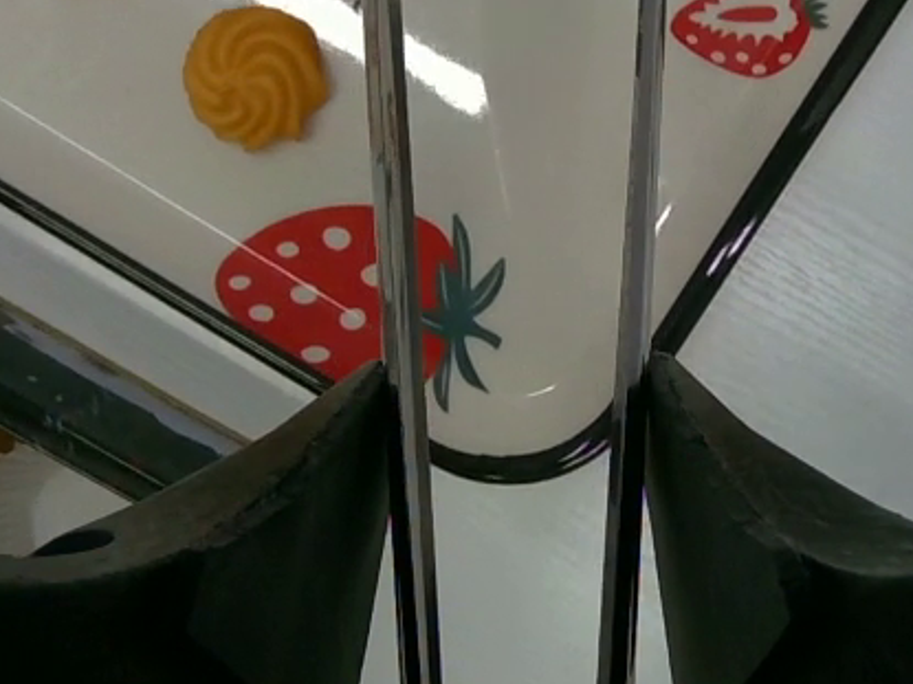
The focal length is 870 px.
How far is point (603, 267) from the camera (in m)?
0.259
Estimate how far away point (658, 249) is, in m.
0.256
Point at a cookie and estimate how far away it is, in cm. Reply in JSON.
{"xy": [254, 78], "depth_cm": 25.5}
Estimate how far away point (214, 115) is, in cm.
25.8
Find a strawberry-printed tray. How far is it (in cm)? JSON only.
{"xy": [20, 56], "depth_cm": 25.9}
